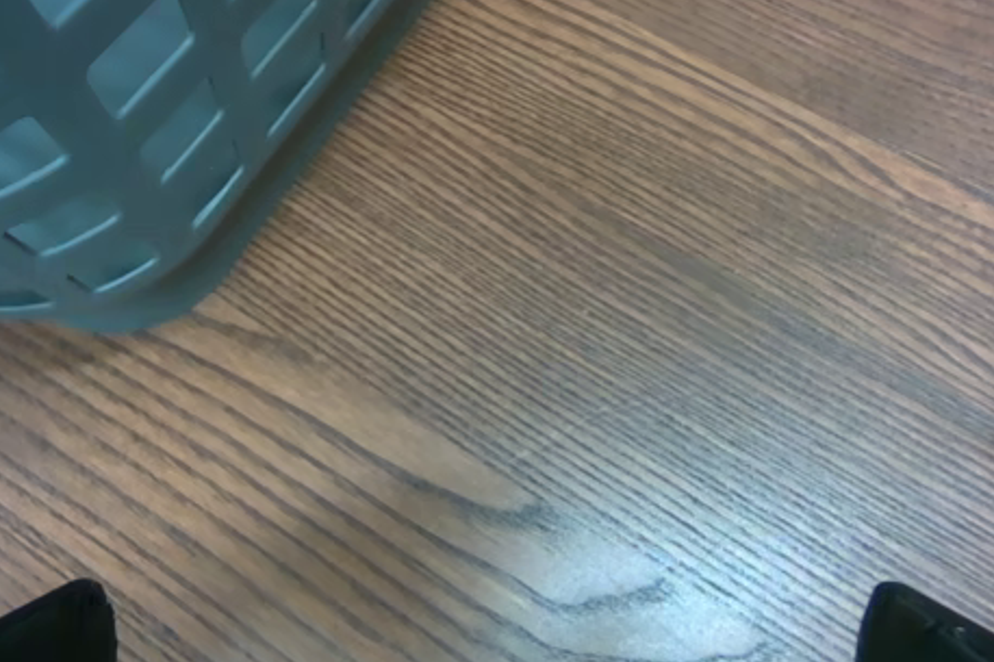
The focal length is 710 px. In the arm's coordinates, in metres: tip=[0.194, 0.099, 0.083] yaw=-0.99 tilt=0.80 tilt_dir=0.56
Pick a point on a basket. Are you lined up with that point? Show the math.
Basket: pixel (46, 66)
Where the gripper would land if lowered straight down: (464, 622)
Gap right in the image ~ -0.065 m
Gap up in the image ~ 0.080 m
Image right, in the arm's axes = (cos(yaw), sin(yaw)) = (cos(-0.99), sin(-0.99)) = (0.549, -0.836)
Image up, in the arm's axes = (-sin(yaw), cos(yaw)) = (0.836, 0.549)
Move = gap right * image right + gap up * image up = -0.065 * (0.549, -0.836) + 0.080 * (0.836, 0.549) = (0.031, 0.098) m
New position = tip + move = (0.194, 0.099) + (0.031, 0.098) = (0.225, 0.197) m
Length of the move = sqrt(0.031**2 + 0.098**2) = 0.103 m
Lined up (within 0.02 m)? 0.103 >= 0.02, so no
